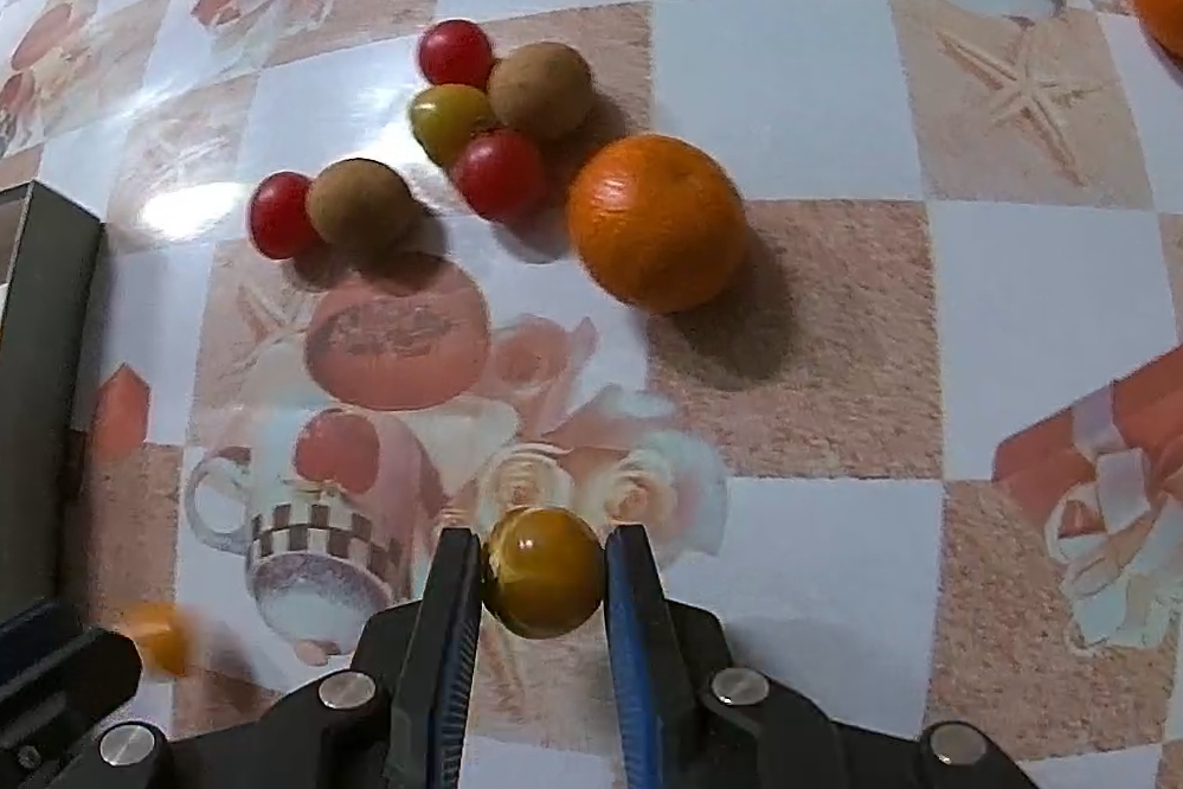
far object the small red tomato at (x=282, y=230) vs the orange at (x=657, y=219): small red tomato
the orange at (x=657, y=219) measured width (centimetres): 3.8
